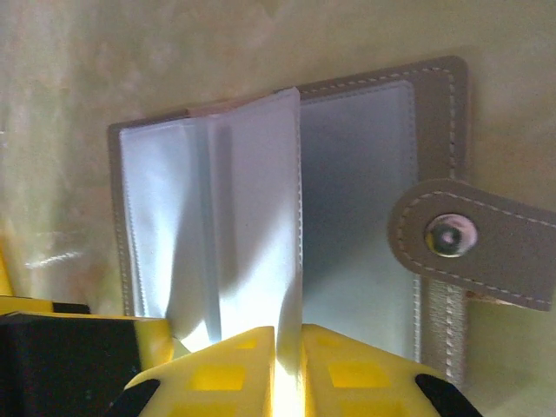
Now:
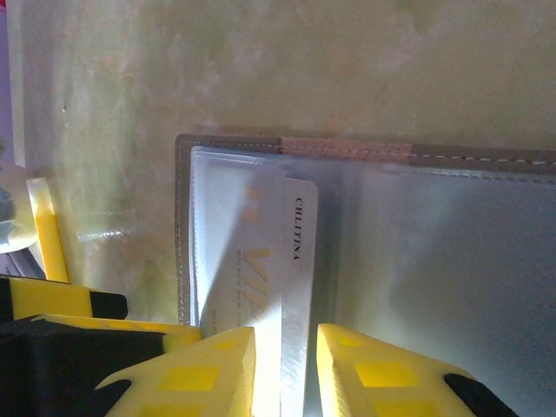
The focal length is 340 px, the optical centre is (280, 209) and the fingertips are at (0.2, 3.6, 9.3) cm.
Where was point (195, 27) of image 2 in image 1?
[117, 36]
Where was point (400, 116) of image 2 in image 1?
[267, 76]
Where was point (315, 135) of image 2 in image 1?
[213, 103]
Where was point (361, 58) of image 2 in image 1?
[237, 41]
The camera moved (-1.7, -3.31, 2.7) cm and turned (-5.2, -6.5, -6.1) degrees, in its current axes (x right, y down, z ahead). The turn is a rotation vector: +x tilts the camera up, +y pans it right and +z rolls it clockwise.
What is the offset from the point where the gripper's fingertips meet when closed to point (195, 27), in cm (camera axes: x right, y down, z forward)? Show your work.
Same point in image 1: (117, 36)
Lens distortion: small
Without the rotation = (117, 36) rotated by (5.2, 6.5, 6.1) degrees = (176, -11)
Disparity in y = -11 − 27 = -38 px
Pixels from centre = -11 − 209 = -220 px
Depth = (focal length × move down − pixels from centre × move ahead) / disparity = (340 × (-3.31) − (-220) × 2.7) / (-38) = (-1125.4 − (-594)) / (-38) = -531.4 / (-38) = 14.0 cm
Right of the camera = (x − centre x) × depth / focal length = (195 − 280) × 14.0 / 340 = -3.5 cm
Down from the camera = (y − centre y) × depth / focal length = (27 − 209) × 14.0 / 340 = -7.5 cm
Offset = (right, down, depth) − fingertips = (-3.5, -7.5, 14.0) − (0.2, 3.6, 9.3) = (-3.7, -11.1, 4.7) cm
Between the fingers? no
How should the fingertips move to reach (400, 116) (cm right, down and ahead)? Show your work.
Same point in image 1: (267, 76)
Lens distortion: small
Without the rotation = (267, 76) rotated by (5.2, 6.5, 6.1) degrees = (322, 40)
Disparity in x = 322 − 400 = -78 px
Pixels from centre = 322 − 280 = 42 px
Depth = (focal length × move right − pixels from centre × move ahead) / disparity = (340 × (-1.7) − 42 × 2.7) / (-78) = (-578 − 113.4) / (-78) = -691.4 / (-78) = 8.9 cm
Right of the camera = (x − centre x) × depth / focal length = (400 − 280) × 8.9 / 340 = 3.1 cm
Down from the camera = (y − centre y) × depth / focal length = (116 − 209) × 8.9 / 340 = -2.4 cm
Offset = (right, down, depth) − fingertips = (3.1, -2.4, 8.9) − (0.2, 3.6, 9.3) = (2.9, -6.0, -0.4) cm
Between the fingers? no
